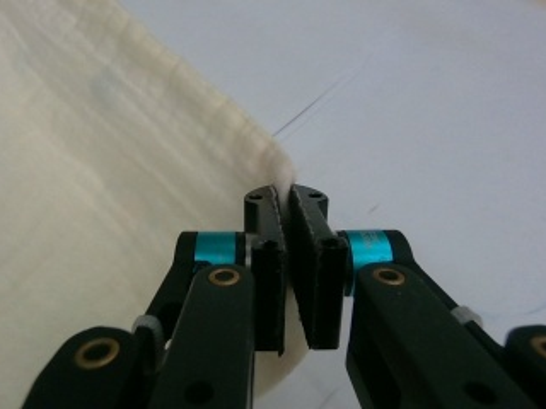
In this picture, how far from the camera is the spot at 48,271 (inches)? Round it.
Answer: roughly 6 in
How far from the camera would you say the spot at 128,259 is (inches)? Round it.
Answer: roughly 6 in
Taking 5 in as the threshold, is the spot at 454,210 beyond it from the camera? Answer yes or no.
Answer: yes
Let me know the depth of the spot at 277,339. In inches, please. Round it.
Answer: roughly 3 in
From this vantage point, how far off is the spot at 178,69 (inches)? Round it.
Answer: roughly 7 in
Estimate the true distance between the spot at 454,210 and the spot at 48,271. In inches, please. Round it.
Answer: roughly 7 in
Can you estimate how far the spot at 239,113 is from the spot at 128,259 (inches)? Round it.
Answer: roughly 3 in
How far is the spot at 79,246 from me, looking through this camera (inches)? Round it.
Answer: roughly 6 in
